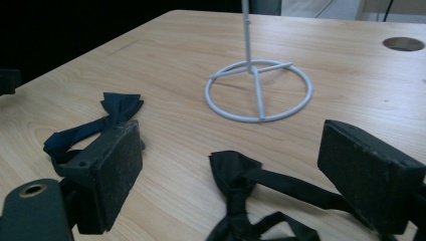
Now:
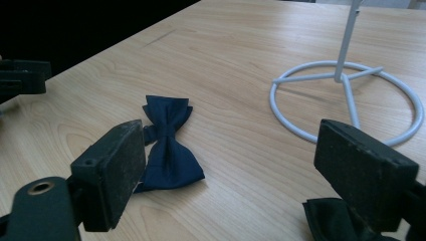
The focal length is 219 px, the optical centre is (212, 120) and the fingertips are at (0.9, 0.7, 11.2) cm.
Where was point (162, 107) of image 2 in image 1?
[116, 102]
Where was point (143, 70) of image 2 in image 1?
[105, 75]
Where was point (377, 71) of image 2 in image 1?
[287, 66]
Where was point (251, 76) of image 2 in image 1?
[194, 75]
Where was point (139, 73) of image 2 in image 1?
[102, 77]
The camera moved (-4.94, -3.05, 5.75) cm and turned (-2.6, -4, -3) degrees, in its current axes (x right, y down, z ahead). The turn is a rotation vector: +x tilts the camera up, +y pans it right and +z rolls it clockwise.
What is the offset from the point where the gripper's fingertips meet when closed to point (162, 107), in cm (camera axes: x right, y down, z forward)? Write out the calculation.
Same point in image 1: (116, 102)
Lens distortion: small
Corrected for the turn = (116, 102) rotated by (2.6, 4, 3) degrees = (135, 88)
Parallax in x = 135 - 162 = -27 px
Pixels from centre = 135 - 212 = -77 px
Depth = (focal length * move right - pixels from centre * move ahead) / parallax = (219 * (-4.94) - (-77) * 5.75) / (-27) = (-1081.86 - (-442.75)) / (-27) = -639.11 / (-27) = 23.7 cm
Right of the camera = (x - centre x) * depth / focal length = (162 - 212) * 23.7 / 219 = -5.4 cm
Down from the camera = (y - centre y) * depth / focal length = (107 - 120) * 23.7 / 219 = -1.4 cm
From the fingertips = (right, down, depth) - fingertips = (-5.4, -1.4, 23.7) - (0.9, 0.7, 11.2) = (-6.3, -2.1, 12.5) cm
Would closing now pinch that exact spot? no
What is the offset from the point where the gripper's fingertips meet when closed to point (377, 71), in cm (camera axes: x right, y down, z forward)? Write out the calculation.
Same point in image 1: (287, 66)
Lens distortion: small
Corrected for the turn = (287, 66) rotated by (2.6, 4, 3) degrees = (309, 58)
Parallax in x = 309 - 377 = -68 px
Pixels from centre = 309 - 212 = 97 px
Depth = (focal length * move right - pixels from centre * move ahead) / parallax = (219 * (-4.94) - 97 * 5.75) / (-68) = (-1081.86 - 557.75) / (-68) = -1639.61 / (-68) = 24.1 cm
Right of the camera = (x - centre x) * depth / focal length = (377 - 212) * 24.1 / 219 = 18.2 cm
Down from the camera = (y - centre y) * depth / focal length = (71 - 120) * 24.1 / 219 = -5.4 cm
From the fingertips = (right, down, depth) - fingertips = (18.2, -5.4, 24.1) - (0.9, 0.7, 11.2) = (17.3, -6.1, 12.9) cm
Would closing now pinch that exact spot? no
